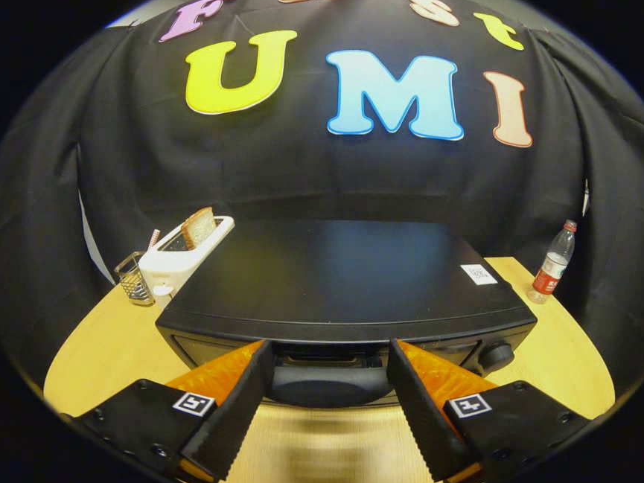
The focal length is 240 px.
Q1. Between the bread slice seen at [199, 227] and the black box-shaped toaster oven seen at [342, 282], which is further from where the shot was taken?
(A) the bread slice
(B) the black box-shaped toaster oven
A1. A

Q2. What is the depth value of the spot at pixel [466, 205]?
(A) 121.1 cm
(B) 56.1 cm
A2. B

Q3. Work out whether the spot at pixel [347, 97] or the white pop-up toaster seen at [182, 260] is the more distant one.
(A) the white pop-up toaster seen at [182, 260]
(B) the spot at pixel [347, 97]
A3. B

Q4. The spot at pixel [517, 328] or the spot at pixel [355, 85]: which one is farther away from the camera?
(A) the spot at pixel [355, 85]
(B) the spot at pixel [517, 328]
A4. A

